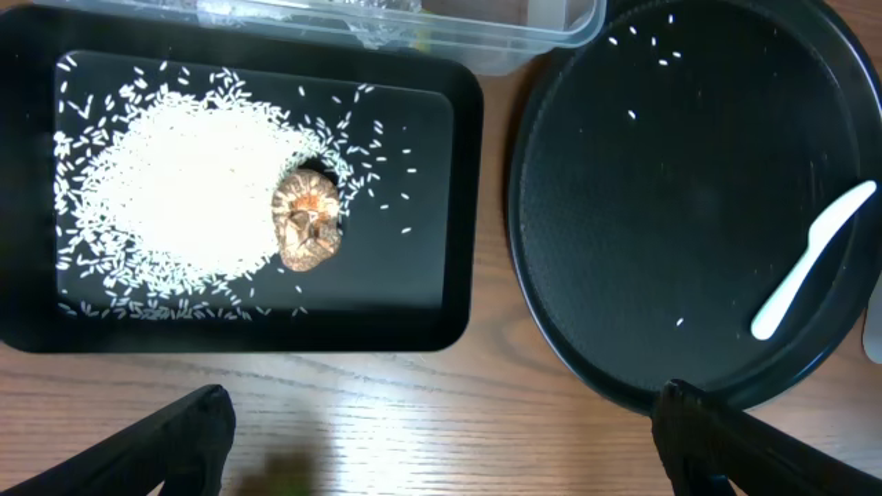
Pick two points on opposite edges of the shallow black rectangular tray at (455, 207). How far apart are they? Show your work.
Actual span ≈ 19.5 cm
Opposite edges: (241, 33), (241, 352)
Span in pixels = 352 - 33 = 319 px
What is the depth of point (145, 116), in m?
0.278
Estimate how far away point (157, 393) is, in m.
0.295
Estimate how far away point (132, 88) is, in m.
0.275
